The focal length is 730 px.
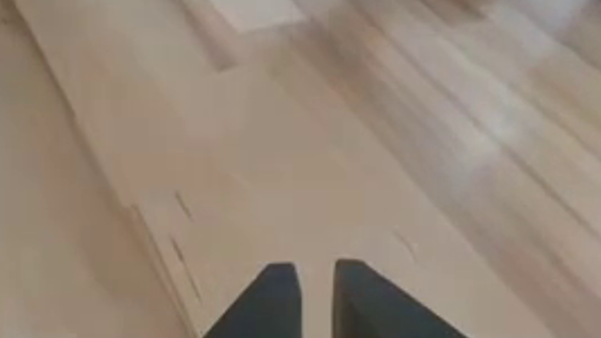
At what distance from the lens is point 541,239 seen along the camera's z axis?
0.288m

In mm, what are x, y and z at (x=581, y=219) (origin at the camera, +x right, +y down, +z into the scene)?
(112, 20, 300)

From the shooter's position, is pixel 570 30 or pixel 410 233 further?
pixel 570 30

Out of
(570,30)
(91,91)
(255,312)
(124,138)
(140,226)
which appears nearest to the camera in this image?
(255,312)

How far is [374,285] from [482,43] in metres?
0.318

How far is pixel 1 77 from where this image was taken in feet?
1.036

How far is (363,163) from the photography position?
1.008 ft

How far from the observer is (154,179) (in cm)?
28.3

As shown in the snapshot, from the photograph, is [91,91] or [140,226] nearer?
[140,226]

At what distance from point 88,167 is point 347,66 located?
13.9cm

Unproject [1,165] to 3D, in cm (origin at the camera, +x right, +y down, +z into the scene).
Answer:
(-11.6, -0.1, 27.6)

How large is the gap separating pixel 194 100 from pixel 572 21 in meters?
0.231

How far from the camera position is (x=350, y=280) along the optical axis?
9.8 cm

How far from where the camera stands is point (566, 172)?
0.321m

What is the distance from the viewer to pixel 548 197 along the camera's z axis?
308mm

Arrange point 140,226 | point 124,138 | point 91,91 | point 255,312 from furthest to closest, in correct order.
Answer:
point 91,91
point 124,138
point 140,226
point 255,312

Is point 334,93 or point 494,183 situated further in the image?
point 334,93

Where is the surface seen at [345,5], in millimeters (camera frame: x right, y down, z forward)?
(24, -89, 401)

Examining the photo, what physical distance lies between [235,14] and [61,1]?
8.9 centimetres

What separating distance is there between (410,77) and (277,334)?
0.957 ft

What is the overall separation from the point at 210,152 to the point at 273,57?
0.077 meters

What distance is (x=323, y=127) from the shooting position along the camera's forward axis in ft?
1.053

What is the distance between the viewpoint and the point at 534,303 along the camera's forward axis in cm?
26.4
